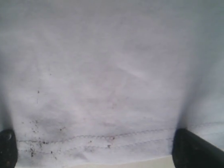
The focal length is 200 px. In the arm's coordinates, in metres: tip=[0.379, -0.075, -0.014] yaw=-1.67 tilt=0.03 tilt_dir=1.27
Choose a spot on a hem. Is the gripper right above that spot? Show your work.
Hem: pixel (95, 145)
Going straight down, the gripper lands at: (96, 144)
Gap right in the picture ≈ -0.001 m
Gap up in the picture ≈ 0.001 m
Picture right, in the arm's axes = (cos(yaw), sin(yaw)) = (cos(-1.67), sin(-1.67)) = (-0.099, -0.995)
Picture up, in the arm's axes = (-sin(yaw), cos(yaw)) = (0.995, -0.099)
Move = gap right × picture right + gap up × picture up = -0.001 × (-0.099, -0.995) + 0.001 × (0.995, -0.099) = (0.001, 0.001) m
Target = tip + move = (0.379, -0.075) + (0.001, 0.001) = (0.380, -0.074) m
Distance to move = √(0.001² + 0.001²) = 0.001 m
Lined up (within 0.02 m)? 0.001 < 0.02, so yes
